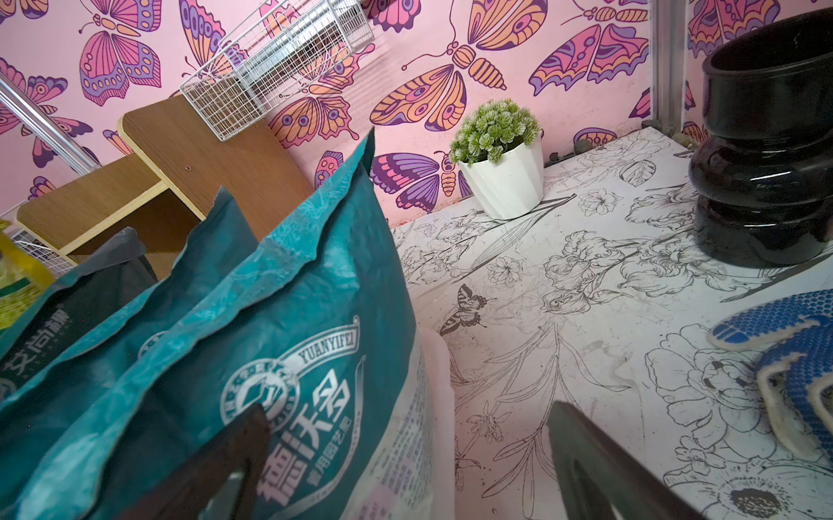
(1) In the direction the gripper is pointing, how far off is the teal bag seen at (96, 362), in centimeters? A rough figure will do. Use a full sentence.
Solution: Along where the gripper points, the separation between its tips and the teal bag seen at (96, 362) is 3 cm.
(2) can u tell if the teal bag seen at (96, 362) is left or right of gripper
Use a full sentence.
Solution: With respect to the fingers, the teal bag seen at (96, 362) is located on the left.
